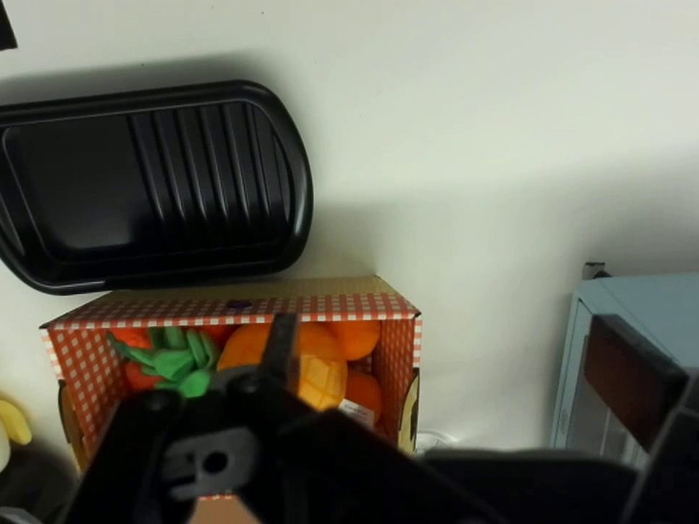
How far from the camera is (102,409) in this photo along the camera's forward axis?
0.43 m

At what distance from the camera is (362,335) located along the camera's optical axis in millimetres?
441

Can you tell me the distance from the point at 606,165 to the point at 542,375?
0.691 feet

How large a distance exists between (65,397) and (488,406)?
15.15 inches

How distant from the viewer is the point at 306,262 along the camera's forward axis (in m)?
0.46

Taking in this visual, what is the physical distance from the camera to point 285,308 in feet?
1.27

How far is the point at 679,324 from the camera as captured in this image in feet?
1.25

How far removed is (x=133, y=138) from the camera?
0.41 m

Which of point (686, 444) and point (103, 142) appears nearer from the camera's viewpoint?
point (686, 444)

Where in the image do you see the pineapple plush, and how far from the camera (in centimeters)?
[320, 375], 38.9 centimeters

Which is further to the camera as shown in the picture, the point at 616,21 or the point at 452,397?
the point at 452,397

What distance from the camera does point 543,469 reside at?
9.3 centimetres

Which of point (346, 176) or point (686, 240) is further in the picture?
point (686, 240)

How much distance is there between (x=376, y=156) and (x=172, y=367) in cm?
22.6

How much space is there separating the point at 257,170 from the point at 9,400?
1.136 ft

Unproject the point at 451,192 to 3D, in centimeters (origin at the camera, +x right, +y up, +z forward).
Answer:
(8.3, 5.7, 44.1)

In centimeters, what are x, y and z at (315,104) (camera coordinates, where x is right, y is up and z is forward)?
(-2.6, 12.0, 40.5)

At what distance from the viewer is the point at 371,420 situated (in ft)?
1.43
